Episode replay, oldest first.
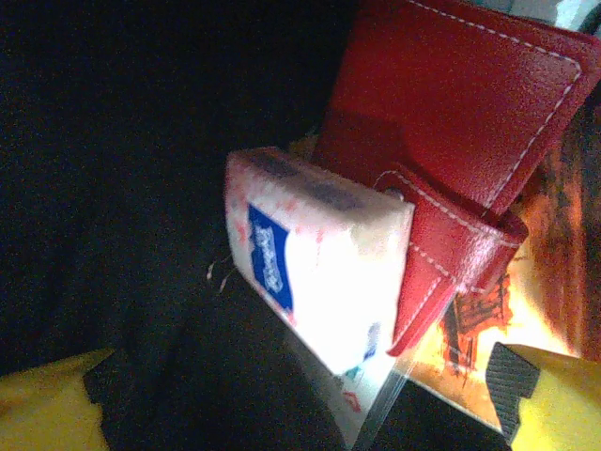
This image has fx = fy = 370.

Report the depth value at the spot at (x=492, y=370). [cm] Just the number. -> 9.1
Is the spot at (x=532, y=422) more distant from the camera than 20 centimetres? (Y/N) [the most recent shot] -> N
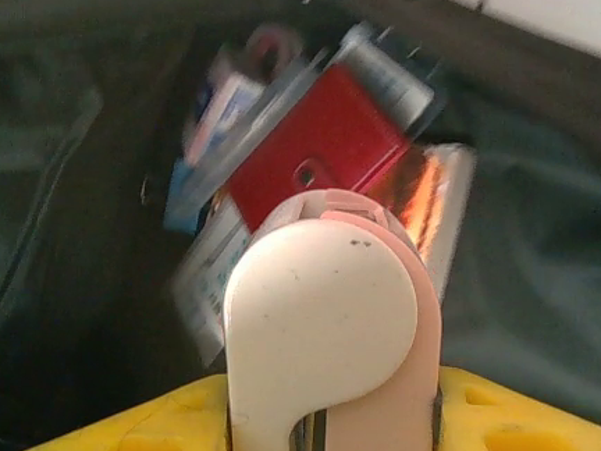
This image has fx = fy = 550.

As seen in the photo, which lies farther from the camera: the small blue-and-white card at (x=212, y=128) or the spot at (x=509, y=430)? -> small blue-and-white card at (x=212, y=128)
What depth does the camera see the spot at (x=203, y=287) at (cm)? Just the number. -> 36.4
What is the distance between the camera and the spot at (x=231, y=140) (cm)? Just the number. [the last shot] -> 34.1
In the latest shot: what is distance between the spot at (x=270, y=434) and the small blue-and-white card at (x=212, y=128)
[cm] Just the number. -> 29.5
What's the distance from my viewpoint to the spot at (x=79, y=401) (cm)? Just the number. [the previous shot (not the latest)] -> 7.4
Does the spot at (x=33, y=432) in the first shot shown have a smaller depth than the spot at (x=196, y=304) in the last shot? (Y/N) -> Y
